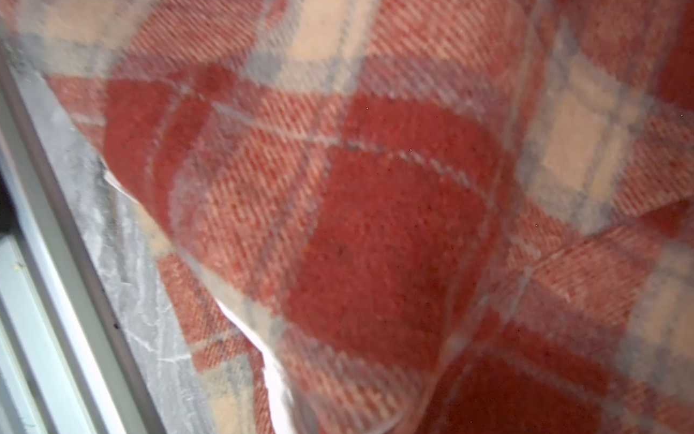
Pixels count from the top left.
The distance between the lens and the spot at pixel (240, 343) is 14.9 cm.
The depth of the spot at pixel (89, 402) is 18.4 cm.
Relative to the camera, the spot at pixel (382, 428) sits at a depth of 7.8 cm.
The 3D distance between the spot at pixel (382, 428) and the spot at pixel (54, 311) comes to 18.9 cm.
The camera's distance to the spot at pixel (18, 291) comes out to 19.3 cm.
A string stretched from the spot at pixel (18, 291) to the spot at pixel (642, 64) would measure 27.7 cm.
